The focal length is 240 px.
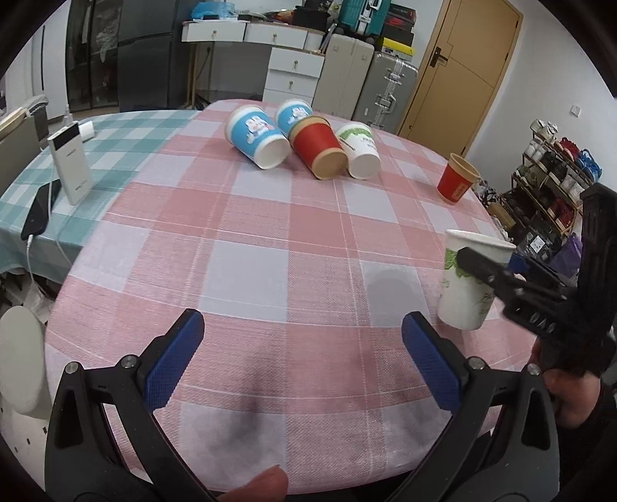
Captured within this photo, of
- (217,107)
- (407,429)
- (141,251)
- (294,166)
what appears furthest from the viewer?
(217,107)

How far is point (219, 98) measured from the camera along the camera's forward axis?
5.881 ft

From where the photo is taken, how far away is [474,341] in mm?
208

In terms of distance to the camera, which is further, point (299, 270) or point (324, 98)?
point (324, 98)

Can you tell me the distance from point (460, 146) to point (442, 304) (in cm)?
299.2

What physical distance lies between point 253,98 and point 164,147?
1851 millimetres

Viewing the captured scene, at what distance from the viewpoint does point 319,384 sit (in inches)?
6.18

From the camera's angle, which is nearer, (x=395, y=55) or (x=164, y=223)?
(x=164, y=223)

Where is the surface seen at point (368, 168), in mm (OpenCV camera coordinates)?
(103, -119, 351)

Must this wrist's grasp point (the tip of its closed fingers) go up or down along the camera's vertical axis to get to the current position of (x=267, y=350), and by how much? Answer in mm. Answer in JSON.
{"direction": "down", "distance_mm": 46}

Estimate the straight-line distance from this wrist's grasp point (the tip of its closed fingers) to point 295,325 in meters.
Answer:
0.064

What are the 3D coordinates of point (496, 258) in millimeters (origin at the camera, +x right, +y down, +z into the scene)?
(158, 12, 147)

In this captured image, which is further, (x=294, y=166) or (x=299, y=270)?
(x=294, y=166)

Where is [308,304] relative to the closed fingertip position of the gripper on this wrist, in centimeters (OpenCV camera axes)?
(0.5, 1.8, 7.2)

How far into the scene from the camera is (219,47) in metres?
1.429

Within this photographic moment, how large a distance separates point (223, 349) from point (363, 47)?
1768 mm

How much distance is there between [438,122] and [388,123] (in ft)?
3.501

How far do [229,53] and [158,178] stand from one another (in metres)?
2.033

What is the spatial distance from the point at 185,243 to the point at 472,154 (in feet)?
10.671

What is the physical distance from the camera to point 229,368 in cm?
15.0

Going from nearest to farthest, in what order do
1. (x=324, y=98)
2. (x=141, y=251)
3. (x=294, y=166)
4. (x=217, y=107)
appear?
(x=141, y=251) < (x=294, y=166) < (x=217, y=107) < (x=324, y=98)

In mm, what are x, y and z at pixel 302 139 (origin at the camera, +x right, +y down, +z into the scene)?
(-1, -152, 325)

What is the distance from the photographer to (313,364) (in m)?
0.167

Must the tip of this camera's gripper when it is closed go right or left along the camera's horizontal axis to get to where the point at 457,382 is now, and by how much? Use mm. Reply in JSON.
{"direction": "right", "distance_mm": 54}

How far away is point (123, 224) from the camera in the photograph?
8.06 inches

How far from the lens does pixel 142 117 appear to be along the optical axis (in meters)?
0.576

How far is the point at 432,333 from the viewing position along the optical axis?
0.088m
